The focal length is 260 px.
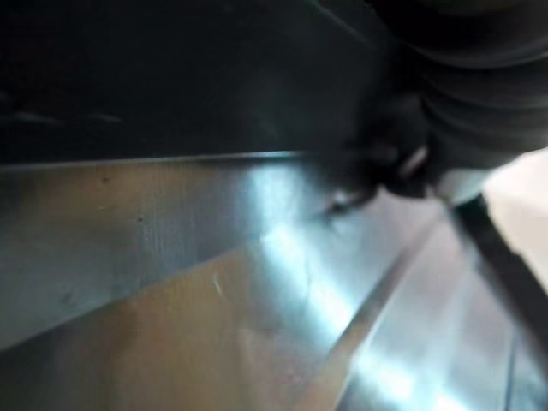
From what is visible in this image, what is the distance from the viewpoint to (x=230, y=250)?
6.5 cm

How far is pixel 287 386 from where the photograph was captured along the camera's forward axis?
0.064 meters

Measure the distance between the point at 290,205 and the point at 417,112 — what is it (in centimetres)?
5.5

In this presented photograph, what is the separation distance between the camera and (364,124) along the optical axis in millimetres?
88

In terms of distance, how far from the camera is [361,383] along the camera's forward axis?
0.080m

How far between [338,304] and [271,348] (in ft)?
0.100

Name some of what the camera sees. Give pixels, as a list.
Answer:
- dark cover (462,85)

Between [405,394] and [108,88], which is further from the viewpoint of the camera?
[405,394]

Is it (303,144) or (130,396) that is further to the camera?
(303,144)

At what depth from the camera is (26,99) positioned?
35 mm

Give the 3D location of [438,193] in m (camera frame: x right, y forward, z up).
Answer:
(0.058, 0.096, 0.008)

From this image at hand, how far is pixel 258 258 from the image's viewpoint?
0.230 feet

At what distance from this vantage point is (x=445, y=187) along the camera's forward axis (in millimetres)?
92

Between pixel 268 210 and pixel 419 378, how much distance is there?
0.087 m

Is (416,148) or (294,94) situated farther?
(416,148)

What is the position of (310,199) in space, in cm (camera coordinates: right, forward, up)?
(1.0, 8.5, 0.5)

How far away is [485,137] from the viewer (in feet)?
0.212

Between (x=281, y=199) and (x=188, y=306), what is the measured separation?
0.038 m
